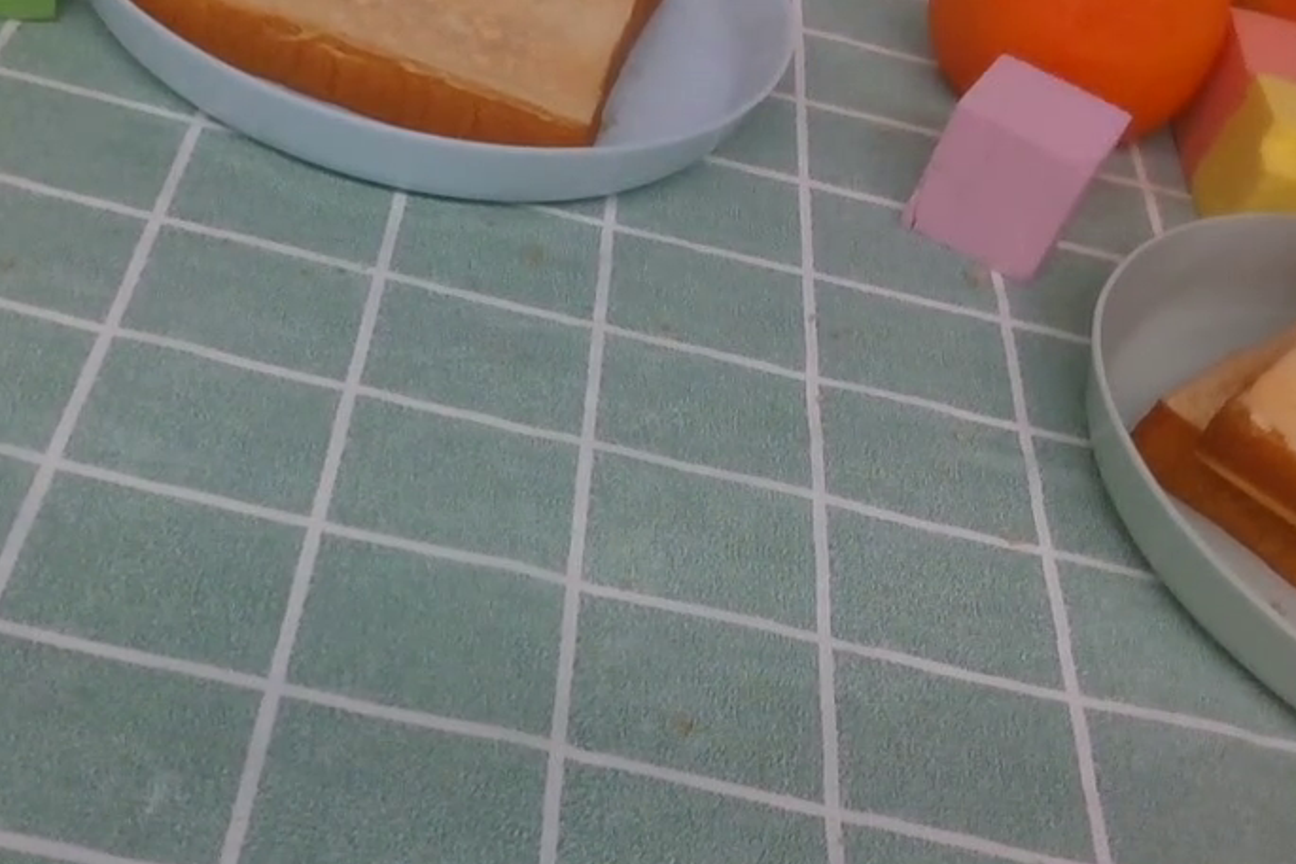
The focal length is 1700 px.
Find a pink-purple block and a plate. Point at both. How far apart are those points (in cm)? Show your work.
Pink-purple block: pixel (1032, 133), depth ≈ 39.1 cm
Plate: pixel (712, 53), depth ≈ 43.7 cm
Difference in the image plane ≈ 7.3 cm
Depth difference = 43.7 − 39.1 = 4.6 cm
Straight-line distance = √(difference in the image plane² + depth difference²) = √(7.3² + 4.6²) = 8.6 cm
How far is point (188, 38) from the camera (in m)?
0.386
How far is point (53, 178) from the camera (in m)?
0.362
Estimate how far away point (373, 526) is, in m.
0.315
